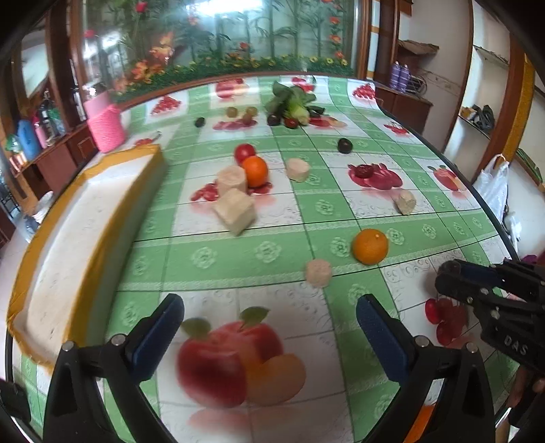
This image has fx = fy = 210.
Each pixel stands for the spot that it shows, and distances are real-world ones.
**Question:** Measure the straight-line distance from pixel column 199, row 221 to pixel column 409, row 121.
**Answer:** 161.0 cm

**Question:** Can you measure pixel column 130, row 192 to pixel column 393, row 78?
**Answer:** 159.0 cm

**Question:** Could you estimate how far pixel column 267, row 146 is from the camera?
**Answer:** 30.1 cm

**Question:** farther from camera: pixel column 102, row 170 or pixel column 130, row 192?
**Answer:** pixel column 102, row 170

**Question:** What distance is pixel column 199, row 221 from the camera at?
**Answer:** 20.6 cm

